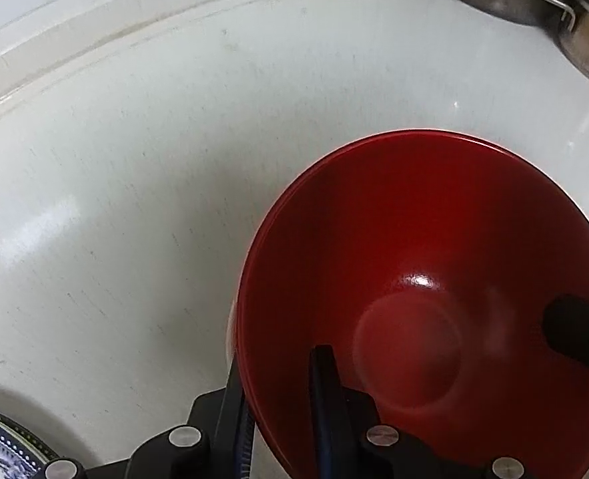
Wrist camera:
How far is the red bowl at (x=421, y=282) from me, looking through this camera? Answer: 0.158 m.
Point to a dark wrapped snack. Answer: I can't answer that: there isn't a dark wrapped snack in the photo.
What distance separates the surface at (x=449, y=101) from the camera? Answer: 0.307 m.
